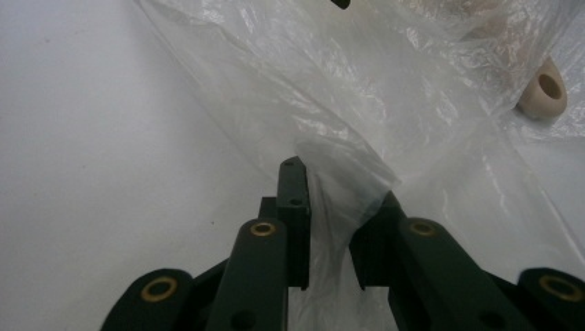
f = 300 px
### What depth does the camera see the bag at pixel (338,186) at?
0.088 metres.

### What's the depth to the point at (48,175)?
0.119 metres.

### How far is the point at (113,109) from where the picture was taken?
0.140 metres.

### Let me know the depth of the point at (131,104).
0.142 metres.

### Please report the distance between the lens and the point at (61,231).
0.108 metres.

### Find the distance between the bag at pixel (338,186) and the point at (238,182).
0.039 metres.

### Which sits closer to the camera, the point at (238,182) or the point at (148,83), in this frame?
The point at (238,182).

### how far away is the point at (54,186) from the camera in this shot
0.117 metres.

